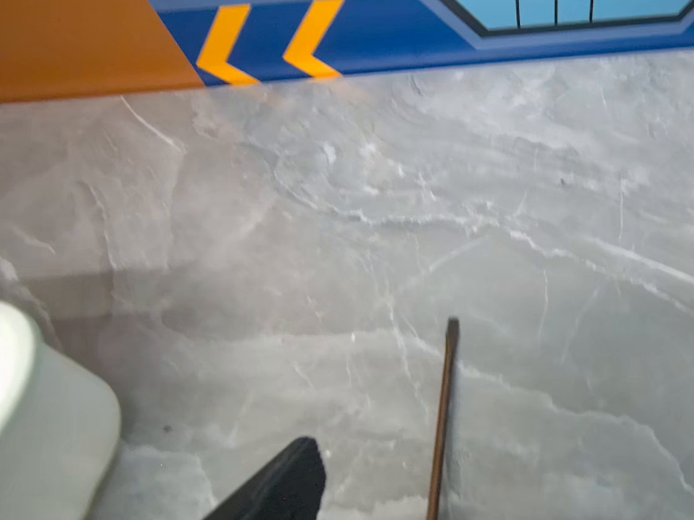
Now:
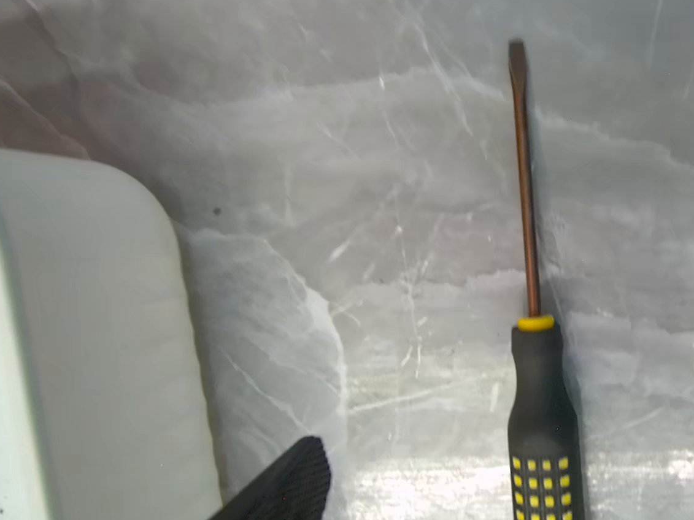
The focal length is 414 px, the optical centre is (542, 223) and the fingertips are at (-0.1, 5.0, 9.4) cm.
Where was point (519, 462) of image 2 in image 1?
out of view
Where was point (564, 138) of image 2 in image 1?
[477, 385]
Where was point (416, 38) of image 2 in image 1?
[386, 311]
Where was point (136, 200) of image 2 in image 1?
[109, 405]
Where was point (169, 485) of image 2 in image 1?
out of view
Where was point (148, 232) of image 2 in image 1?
[101, 434]
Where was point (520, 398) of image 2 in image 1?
out of view
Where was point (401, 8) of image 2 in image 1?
[382, 293]
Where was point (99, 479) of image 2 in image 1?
out of view
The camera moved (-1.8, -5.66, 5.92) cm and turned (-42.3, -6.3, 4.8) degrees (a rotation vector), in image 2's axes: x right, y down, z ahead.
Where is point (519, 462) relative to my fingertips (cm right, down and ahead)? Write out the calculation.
Match in image 1: out of view, so can't triangulate
Estimated depth: about 14.6 cm
Right of the camera: about -0.8 cm
Down from the camera: about 7.9 cm
Offset = (right, down, depth) - fingertips = (-0.8, 7.9, 14.6) - (-0.1, 5.0, 9.4) = (-0.7, 2.9, 5.2) cm
Between the fingers? no
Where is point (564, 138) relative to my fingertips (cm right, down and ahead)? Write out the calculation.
Match in image 1: (477, 385)
Lens distortion: small, but non-square pixels can throw off triangulation
Estimated depth: about 16.0 cm
Right of the camera: about 0.9 cm
Down from the camera: about -3.1 cm
Offset = (right, down, depth) - fingertips = (0.9, -3.1, 16.0) - (-0.1, 5.0, 9.4) = (1.0, -8.1, 6.6) cm
Between the fingers? no
